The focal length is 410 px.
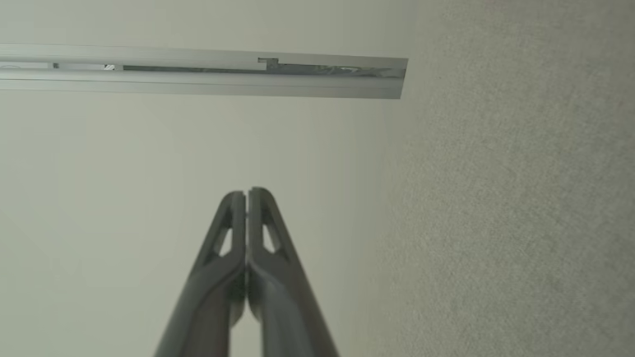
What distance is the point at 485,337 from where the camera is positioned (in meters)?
0.250

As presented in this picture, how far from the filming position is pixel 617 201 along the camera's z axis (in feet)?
0.558

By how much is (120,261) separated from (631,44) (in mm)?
882

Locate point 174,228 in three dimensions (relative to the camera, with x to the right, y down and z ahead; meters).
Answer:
(-0.292, 0.103, 0.796)

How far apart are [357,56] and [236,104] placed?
0.219m

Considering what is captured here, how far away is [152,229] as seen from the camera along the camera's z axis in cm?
79.4

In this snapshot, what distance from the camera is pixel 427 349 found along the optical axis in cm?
32.8

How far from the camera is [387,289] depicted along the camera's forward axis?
17.16 inches

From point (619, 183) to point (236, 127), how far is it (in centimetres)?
61.2

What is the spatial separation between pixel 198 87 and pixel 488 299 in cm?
57.4

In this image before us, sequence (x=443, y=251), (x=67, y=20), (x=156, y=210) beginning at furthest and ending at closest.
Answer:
1. (x=156, y=210)
2. (x=67, y=20)
3. (x=443, y=251)

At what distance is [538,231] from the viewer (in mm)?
210

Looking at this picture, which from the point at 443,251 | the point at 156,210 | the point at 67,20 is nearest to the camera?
the point at 443,251

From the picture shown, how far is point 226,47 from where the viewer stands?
2.150 ft

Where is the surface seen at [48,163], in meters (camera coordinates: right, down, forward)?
(-0.522, -0.029, 0.708)

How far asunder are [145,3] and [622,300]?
2.212 ft

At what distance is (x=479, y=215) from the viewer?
0.848ft

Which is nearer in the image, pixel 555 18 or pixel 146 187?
pixel 555 18

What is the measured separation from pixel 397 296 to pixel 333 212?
1.348 ft

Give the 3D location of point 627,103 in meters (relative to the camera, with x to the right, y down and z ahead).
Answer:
(0.112, -0.028, 0.166)

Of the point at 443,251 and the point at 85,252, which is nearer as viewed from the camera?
the point at 443,251

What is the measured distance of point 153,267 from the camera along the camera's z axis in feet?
2.739
